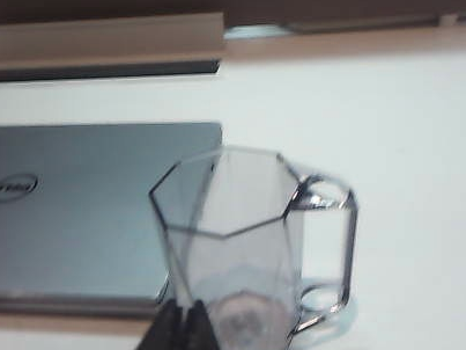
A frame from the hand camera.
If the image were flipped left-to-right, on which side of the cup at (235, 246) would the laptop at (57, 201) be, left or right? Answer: right
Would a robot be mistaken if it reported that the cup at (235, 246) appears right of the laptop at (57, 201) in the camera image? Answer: no
